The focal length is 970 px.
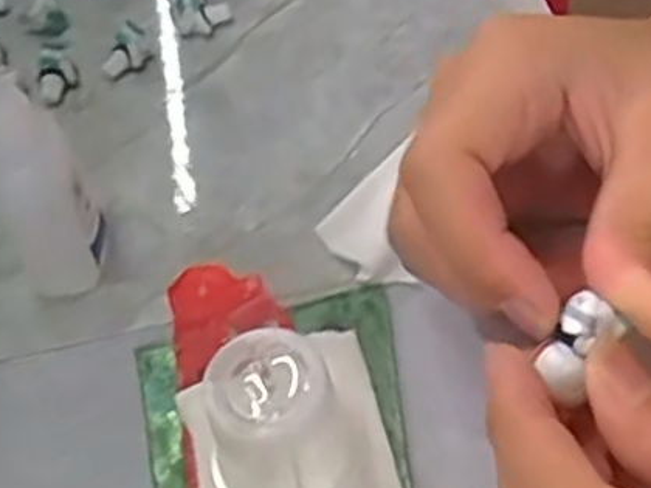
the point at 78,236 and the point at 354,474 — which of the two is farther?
the point at 78,236

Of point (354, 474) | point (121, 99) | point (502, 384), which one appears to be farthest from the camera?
point (121, 99)

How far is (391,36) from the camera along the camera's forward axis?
33.4cm

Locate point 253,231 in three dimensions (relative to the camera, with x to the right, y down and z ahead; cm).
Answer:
(-2.1, -0.4, 29.1)

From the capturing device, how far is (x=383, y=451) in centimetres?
24.1

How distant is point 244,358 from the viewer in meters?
0.220

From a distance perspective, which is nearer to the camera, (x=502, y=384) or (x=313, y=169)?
(x=502, y=384)

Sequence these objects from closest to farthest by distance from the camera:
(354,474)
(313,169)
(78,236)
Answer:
(354,474) < (78,236) < (313,169)

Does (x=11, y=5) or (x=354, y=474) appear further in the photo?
(x=11, y=5)

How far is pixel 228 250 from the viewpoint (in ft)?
0.944

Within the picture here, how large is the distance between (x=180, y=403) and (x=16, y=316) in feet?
0.201

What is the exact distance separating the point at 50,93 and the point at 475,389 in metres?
0.174

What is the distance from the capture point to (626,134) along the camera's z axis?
0.720 feet

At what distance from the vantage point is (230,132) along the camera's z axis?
31.5 cm

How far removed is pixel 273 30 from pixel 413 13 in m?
0.050

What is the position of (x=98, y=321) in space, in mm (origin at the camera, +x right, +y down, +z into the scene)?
(-63, 21, 279)

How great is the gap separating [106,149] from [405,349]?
12.4cm

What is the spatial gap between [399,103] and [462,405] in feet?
0.359

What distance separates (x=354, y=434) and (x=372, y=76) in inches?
5.14

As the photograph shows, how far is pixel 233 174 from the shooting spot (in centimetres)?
30.5

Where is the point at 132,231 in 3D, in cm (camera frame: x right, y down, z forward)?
(-5.7, -0.4, 29.2)

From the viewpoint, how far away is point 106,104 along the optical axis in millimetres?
330

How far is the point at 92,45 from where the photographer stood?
1.123ft
